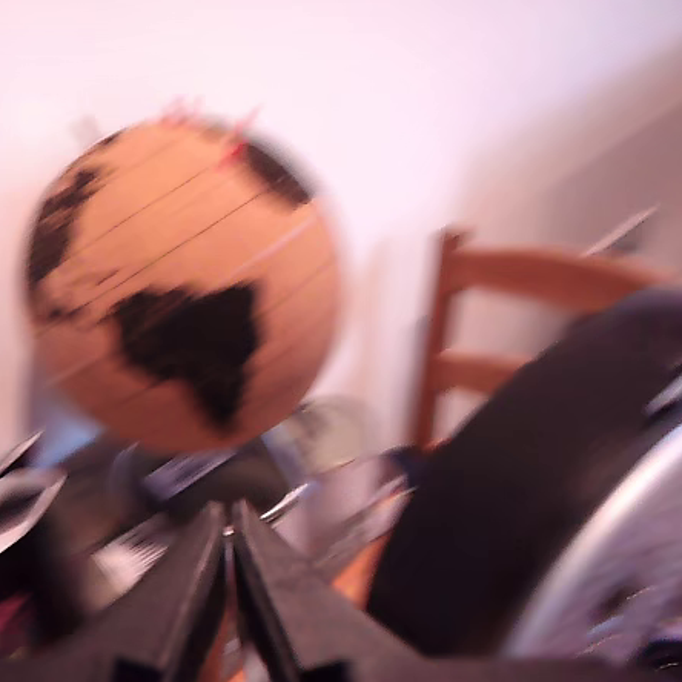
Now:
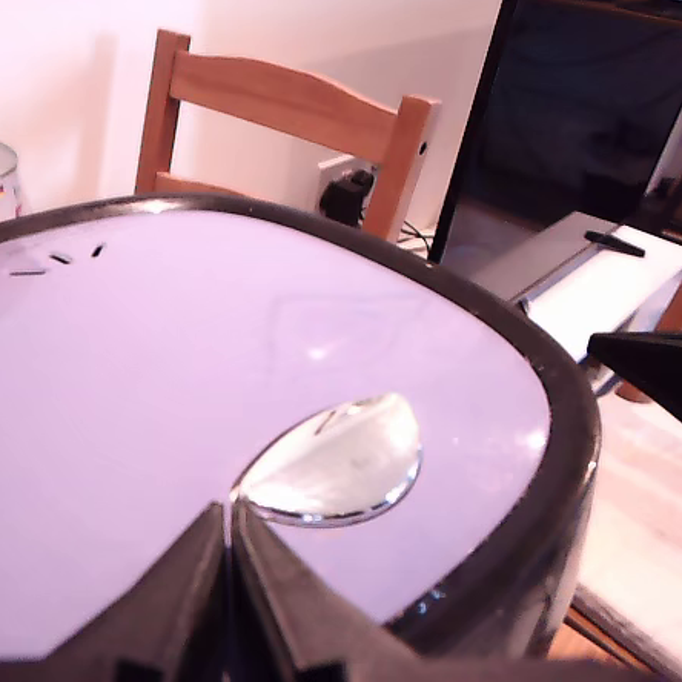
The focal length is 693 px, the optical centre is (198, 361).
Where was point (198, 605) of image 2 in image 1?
on the gripper
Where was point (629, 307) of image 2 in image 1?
out of view
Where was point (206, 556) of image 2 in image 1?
on the gripper
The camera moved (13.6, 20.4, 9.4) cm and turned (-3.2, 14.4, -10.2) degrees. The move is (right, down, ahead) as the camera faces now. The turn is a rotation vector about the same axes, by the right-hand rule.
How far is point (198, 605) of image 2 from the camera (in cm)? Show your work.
In image 1: it moves with the camera, so can't triangulate
Estimated depth ≈ 9.4 cm
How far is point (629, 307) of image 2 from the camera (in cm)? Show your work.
In image 1: out of view, so can't triangulate
Estimated depth ≈ 143.8 cm
